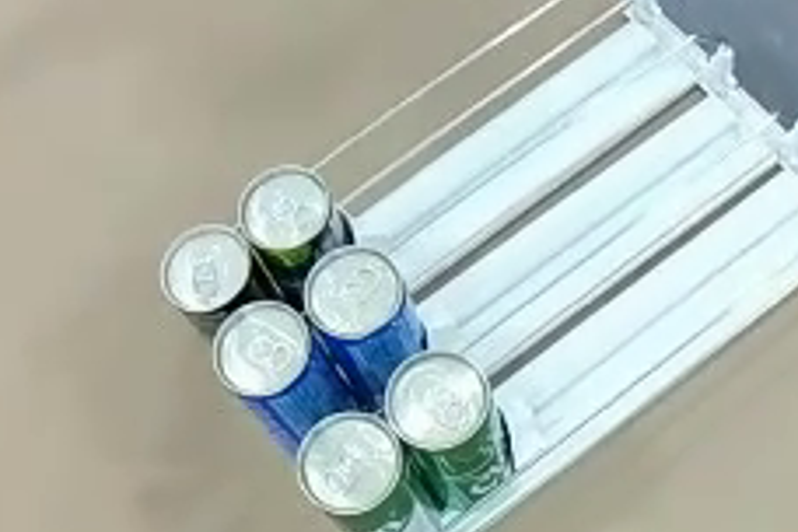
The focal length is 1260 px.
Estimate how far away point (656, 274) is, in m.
0.78
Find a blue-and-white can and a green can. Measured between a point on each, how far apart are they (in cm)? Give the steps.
Blue-and-white can: at (358, 302), depth ≈ 63.2 cm
Green can: at (446, 411), depth ≈ 60.9 cm
Difference in the image plane ≈ 7.1 cm
Depth difference = 63.2 - 60.9 = 2.3 cm
Straight-line distance = √(difference in the image plane² + depth difference²) = √(7.1² + 2.3²) = 7.5 cm
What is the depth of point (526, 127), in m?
0.82
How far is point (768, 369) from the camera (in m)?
0.75
